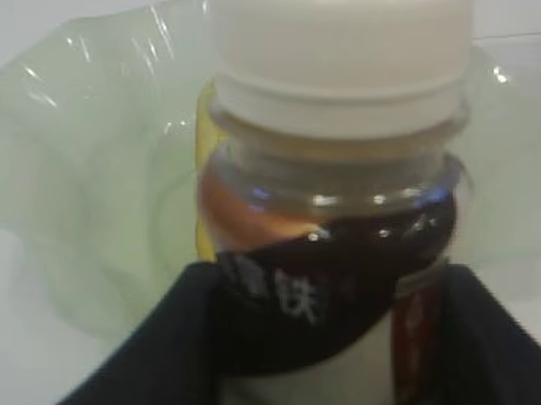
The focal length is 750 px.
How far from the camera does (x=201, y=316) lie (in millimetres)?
102

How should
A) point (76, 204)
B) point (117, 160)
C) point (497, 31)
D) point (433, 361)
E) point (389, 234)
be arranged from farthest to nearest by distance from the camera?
point (497, 31) > point (117, 160) > point (76, 204) > point (433, 361) > point (389, 234)

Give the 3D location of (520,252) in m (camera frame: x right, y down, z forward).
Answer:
(0.090, 0.018, 0.269)

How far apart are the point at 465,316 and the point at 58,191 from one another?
22.6 centimetres

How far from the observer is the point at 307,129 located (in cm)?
8.5

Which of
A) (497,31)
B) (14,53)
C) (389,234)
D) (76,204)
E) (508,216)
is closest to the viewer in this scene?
(389,234)

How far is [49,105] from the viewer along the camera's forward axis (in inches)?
12.22

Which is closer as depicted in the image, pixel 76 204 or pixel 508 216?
pixel 508 216

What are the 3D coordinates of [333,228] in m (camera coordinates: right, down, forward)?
(0.007, 0.003, 0.087)

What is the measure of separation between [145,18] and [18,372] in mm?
168

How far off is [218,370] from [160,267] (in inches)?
7.41

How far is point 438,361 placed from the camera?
0.360ft

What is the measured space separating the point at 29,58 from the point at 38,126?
30 mm

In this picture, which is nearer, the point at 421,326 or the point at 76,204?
the point at 421,326

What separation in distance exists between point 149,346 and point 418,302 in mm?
33

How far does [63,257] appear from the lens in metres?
0.28

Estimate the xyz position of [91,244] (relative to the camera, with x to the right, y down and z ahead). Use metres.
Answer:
(-0.069, 0.016, 0.299)

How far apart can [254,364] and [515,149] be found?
221mm

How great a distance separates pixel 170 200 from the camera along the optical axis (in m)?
0.33

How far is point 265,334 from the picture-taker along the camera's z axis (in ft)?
0.31

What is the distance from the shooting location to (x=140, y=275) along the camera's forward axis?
0.29 meters

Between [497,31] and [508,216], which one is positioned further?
[497,31]

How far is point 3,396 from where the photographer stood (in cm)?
25.3
